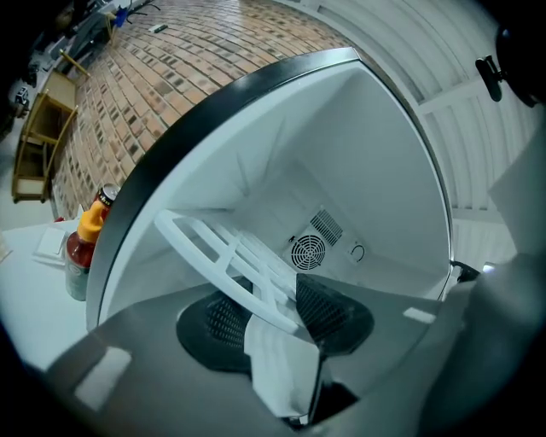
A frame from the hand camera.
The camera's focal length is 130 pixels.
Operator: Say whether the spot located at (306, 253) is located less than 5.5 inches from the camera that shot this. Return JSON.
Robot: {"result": false}
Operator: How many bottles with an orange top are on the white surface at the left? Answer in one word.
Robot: One
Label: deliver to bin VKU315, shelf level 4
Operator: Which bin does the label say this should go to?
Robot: Bin VKU315
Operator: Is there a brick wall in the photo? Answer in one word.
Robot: Yes
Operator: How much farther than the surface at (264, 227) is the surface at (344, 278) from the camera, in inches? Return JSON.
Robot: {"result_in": 1.6}
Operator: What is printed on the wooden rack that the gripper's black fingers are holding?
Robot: The rack is white, not wooden.
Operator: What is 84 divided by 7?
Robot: It is 12.
